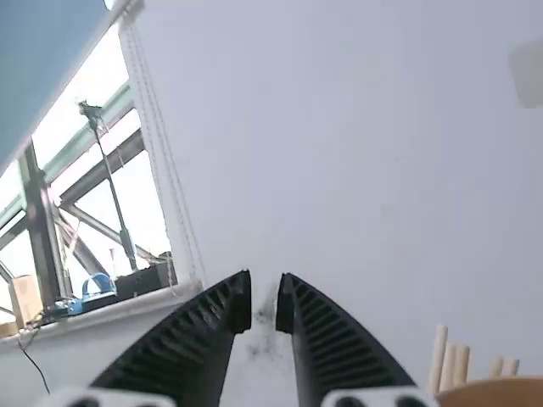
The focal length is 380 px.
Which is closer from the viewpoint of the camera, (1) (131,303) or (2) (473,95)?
(2) (473,95)

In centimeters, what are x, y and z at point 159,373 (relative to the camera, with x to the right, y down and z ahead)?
(-2.6, 3.7, 8.3)

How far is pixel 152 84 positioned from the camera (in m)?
0.670

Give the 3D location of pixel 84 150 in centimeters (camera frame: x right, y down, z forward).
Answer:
(-65.0, -17.8, 127.7)

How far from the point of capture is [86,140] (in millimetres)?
1251

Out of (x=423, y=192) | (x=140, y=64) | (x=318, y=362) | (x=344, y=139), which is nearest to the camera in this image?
(x=318, y=362)

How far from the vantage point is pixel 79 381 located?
36.80 inches

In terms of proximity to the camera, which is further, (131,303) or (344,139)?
(131,303)

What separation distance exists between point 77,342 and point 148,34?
0.722 metres

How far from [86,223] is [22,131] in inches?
15.65

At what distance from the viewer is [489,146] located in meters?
0.373

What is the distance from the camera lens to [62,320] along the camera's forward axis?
90.9cm

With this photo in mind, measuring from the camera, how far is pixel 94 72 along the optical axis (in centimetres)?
96.0

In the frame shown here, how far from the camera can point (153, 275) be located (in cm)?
73.2

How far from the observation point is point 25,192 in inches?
55.53

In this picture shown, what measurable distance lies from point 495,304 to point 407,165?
0.541ft

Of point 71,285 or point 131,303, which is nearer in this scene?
point 131,303

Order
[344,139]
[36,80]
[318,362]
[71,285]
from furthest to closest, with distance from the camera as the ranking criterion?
[71,285] → [36,80] → [344,139] → [318,362]

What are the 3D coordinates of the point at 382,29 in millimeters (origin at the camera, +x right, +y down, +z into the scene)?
(113, -193, 424)

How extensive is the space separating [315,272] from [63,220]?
1.256 metres

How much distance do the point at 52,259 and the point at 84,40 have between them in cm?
83.7

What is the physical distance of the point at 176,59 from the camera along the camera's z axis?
2.054ft

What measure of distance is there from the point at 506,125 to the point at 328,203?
20.7cm
